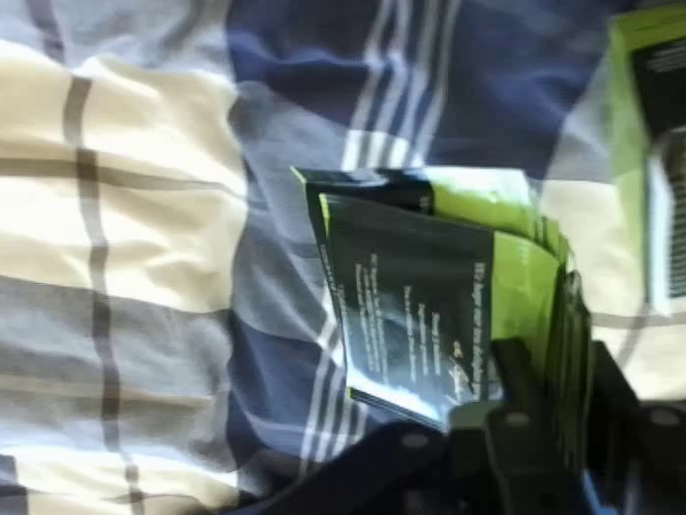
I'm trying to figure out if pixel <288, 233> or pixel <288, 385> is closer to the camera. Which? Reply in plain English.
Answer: Pixel <288, 233>, it seems.
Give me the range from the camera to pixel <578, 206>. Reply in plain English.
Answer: Around 0.338 m.
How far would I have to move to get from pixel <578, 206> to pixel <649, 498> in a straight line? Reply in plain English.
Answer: Roughly 0.244 m.
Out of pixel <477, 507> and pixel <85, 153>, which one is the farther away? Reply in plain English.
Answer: Pixel <85, 153> sits farther back.
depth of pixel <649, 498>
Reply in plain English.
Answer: Looks like 0.110 m.
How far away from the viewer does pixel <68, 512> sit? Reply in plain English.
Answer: Approximately 0.574 m.
